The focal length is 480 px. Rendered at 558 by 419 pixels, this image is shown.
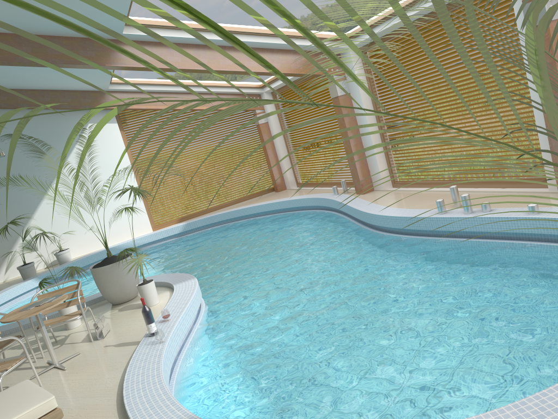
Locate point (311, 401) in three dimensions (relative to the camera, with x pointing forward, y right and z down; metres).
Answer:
(3.80, 0.26, 1.51)

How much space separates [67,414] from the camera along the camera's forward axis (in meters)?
4.17

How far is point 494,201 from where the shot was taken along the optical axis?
7095 millimetres

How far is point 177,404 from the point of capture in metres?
3.64

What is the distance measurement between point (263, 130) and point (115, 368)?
35.8ft

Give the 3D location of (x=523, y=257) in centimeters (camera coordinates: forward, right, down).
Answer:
(542, 274, 54)

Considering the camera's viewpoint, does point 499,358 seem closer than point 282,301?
Yes

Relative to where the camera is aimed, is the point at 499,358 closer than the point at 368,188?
Yes

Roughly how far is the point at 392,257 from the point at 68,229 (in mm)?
9875

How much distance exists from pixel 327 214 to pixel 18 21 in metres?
6.86

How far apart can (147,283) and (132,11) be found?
58.2 ft

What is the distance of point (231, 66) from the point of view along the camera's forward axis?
9.38 metres

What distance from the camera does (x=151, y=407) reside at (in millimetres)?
3705

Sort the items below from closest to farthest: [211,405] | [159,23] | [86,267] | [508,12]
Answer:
[508,12], [211,405], [159,23], [86,267]

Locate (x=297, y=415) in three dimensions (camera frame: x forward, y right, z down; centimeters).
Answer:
(366, 14, 156)

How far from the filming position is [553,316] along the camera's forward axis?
4.04 meters

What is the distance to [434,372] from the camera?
3714mm

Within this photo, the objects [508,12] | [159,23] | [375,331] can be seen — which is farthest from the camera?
[159,23]

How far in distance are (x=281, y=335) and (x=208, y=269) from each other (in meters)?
3.99

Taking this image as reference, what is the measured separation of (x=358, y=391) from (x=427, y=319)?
3.98ft

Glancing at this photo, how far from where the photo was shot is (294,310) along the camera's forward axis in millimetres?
5791

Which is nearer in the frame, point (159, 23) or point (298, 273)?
point (298, 273)

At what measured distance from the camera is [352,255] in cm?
733
